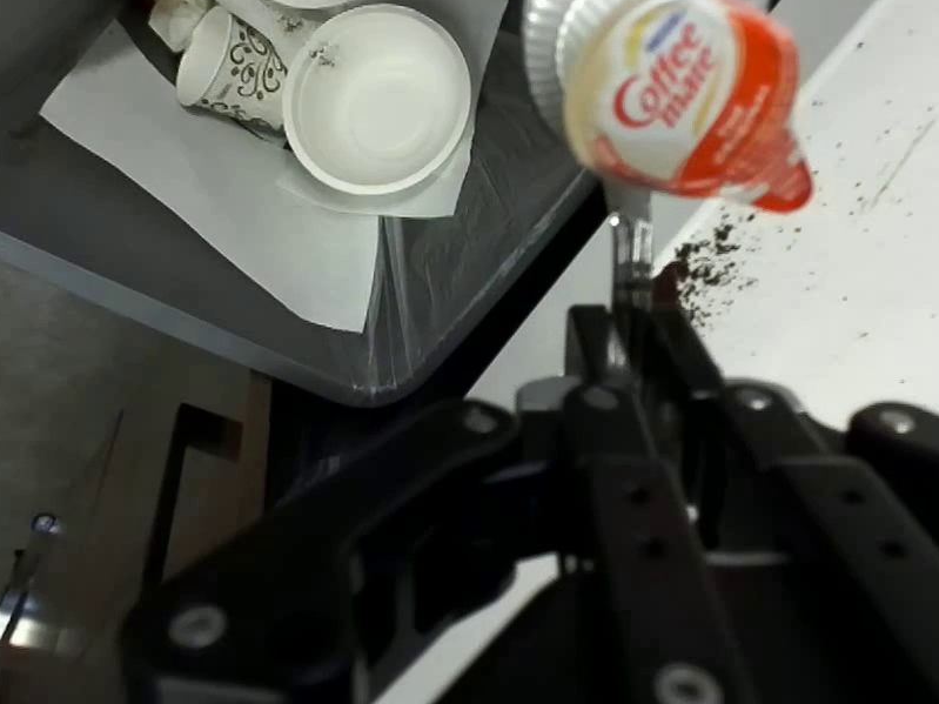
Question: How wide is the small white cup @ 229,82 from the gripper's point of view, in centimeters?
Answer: About 8.6 cm

